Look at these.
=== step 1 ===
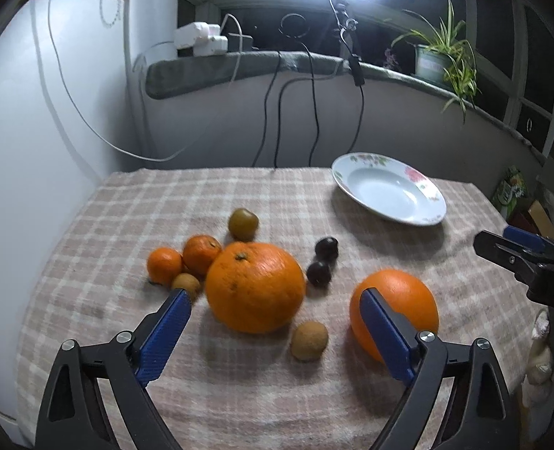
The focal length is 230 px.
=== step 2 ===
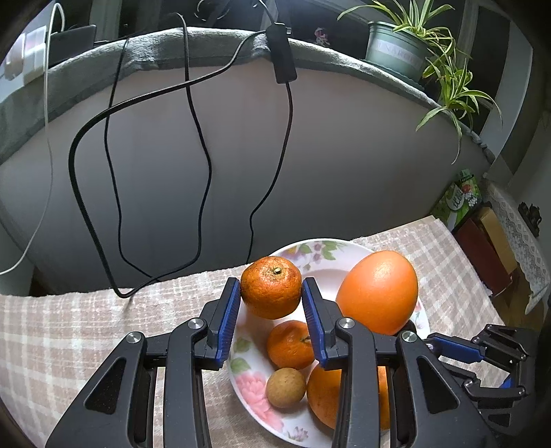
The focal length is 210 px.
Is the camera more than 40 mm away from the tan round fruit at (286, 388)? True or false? true
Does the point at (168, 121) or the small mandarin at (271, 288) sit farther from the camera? point at (168, 121)
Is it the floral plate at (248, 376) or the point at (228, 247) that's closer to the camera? floral plate at (248, 376)
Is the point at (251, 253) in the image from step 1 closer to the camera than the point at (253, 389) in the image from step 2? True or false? false
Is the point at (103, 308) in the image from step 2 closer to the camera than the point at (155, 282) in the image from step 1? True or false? true
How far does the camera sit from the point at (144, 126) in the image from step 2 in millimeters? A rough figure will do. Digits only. 181
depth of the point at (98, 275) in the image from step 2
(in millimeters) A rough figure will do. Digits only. 302
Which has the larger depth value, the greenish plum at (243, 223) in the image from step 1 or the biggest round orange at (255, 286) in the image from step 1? greenish plum
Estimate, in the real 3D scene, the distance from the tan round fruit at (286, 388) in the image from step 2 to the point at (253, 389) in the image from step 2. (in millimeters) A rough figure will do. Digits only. 22
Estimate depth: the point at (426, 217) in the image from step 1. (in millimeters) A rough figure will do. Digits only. 253
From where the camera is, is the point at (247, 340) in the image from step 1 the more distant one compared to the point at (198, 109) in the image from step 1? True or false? false
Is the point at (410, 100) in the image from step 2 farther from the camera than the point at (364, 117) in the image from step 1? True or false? false
